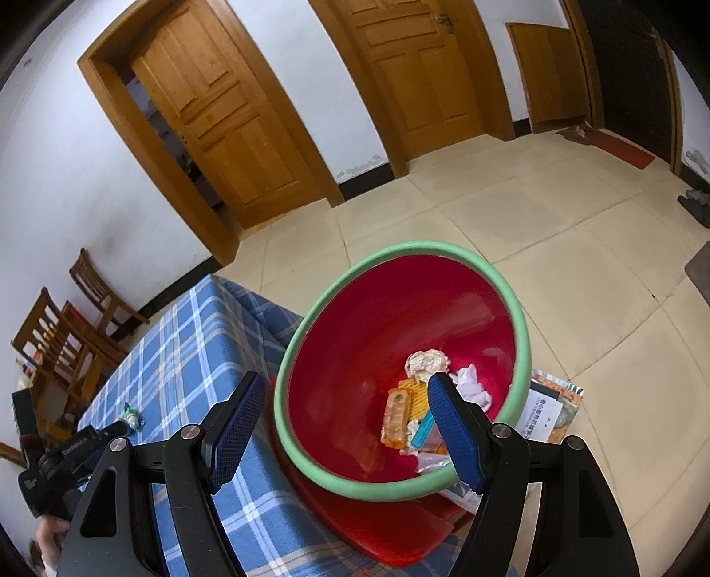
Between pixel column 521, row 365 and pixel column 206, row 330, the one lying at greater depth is pixel column 206, row 330.
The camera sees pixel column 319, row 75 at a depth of 42.8 inches.
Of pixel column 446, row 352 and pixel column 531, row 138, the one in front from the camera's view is pixel column 446, row 352.
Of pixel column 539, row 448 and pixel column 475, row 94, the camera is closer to pixel column 539, row 448.
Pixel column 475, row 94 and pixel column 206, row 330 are 85.4 inches apart.
